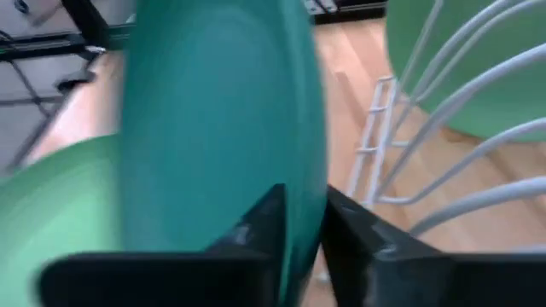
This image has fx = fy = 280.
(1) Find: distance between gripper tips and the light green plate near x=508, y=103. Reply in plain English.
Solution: 0.280 metres in a straight line.
